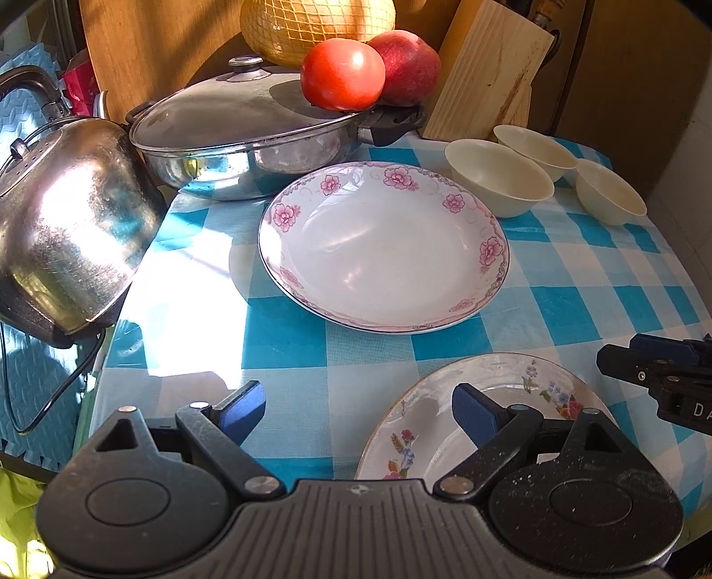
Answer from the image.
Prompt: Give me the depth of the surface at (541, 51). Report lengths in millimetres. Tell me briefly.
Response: It's roughly 275 mm from the lens.

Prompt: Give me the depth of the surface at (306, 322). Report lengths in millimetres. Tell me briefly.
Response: It's roughly 223 mm from the lens.

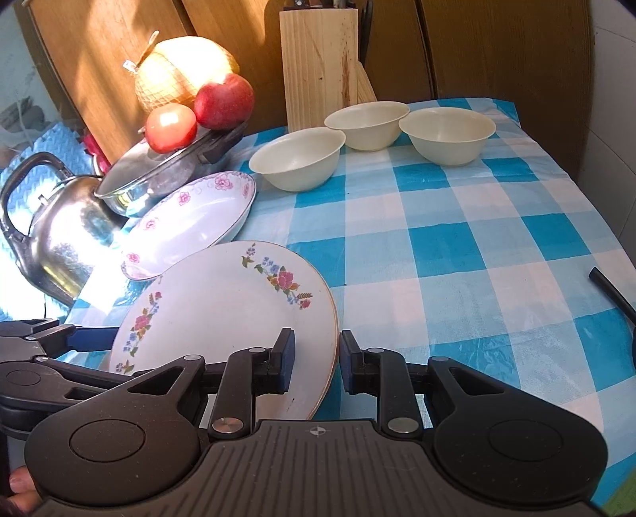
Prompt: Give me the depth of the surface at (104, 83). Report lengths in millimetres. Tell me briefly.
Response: It's roughly 433 mm from the lens.

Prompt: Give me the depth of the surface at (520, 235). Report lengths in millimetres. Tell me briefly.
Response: It's roughly 212 mm from the lens.

